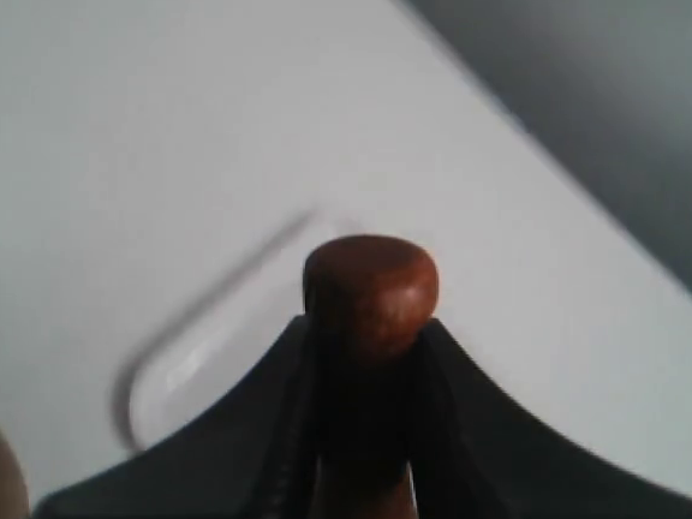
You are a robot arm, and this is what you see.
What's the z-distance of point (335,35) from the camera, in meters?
It's 0.533 m away.
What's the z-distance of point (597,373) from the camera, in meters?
It's 0.485 m away.
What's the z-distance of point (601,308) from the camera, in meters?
It's 0.517 m away.
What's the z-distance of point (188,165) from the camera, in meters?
It's 0.430 m away.
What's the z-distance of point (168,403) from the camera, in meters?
It's 0.362 m away.
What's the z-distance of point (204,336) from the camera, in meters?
It's 0.385 m away.
